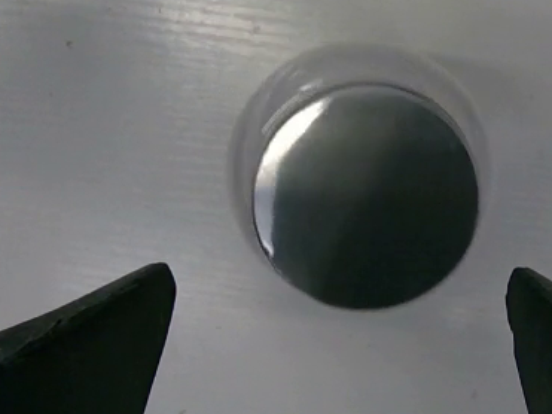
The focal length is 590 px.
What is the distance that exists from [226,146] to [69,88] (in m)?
0.07

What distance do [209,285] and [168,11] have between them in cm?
11.9

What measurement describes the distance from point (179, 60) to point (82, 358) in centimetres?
16.1

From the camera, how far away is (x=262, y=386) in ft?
0.93

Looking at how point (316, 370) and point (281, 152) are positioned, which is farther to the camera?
point (316, 370)

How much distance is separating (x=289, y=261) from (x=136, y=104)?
14.4cm

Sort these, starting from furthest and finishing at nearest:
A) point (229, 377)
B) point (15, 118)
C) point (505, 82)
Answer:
point (229, 377)
point (15, 118)
point (505, 82)

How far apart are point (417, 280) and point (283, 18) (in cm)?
14.4

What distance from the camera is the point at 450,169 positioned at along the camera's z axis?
123 millimetres

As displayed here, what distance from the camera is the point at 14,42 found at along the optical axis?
0.824ft

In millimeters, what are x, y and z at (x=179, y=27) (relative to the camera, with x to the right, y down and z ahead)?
(-38, -72, 242)

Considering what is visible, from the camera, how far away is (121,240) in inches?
10.63

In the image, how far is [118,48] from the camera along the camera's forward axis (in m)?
0.25

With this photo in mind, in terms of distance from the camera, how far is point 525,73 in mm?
232

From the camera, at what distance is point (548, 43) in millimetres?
228

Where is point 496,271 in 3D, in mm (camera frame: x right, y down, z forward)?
(101, 30, 257)

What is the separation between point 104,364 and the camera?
0.390ft

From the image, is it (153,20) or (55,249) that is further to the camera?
(55,249)

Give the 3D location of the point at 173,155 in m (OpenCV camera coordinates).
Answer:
(-0.043, -0.022, 0.257)

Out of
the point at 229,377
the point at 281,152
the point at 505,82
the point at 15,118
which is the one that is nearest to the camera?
the point at 281,152

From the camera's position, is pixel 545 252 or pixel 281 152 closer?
pixel 281 152

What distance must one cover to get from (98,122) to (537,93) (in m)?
0.18

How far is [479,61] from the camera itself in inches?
9.16
